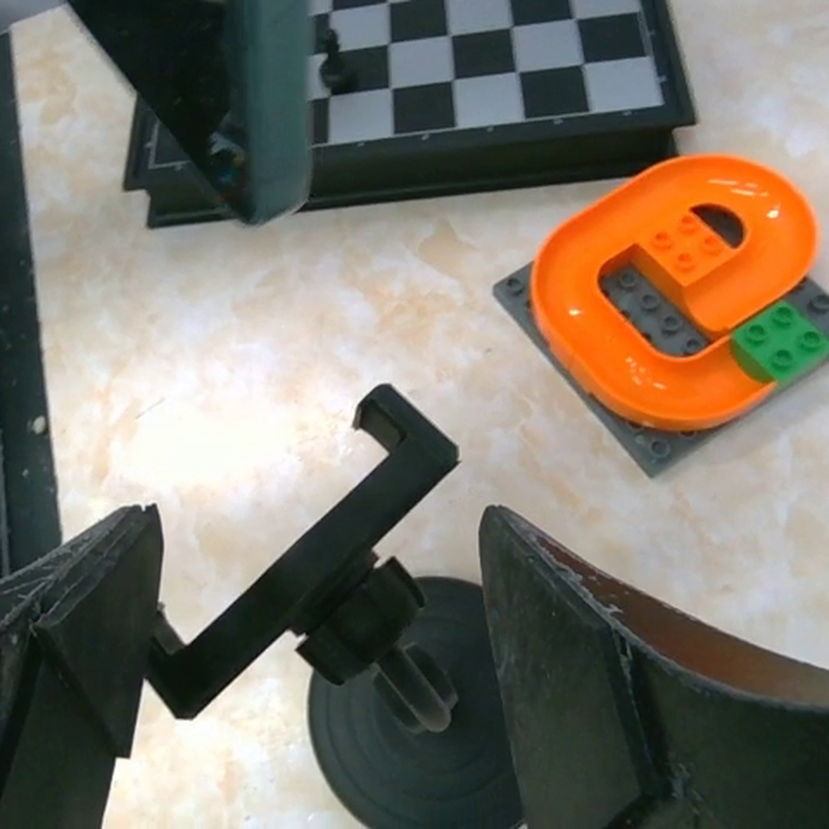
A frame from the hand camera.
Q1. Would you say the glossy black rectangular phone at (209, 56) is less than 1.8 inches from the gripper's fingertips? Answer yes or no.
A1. No

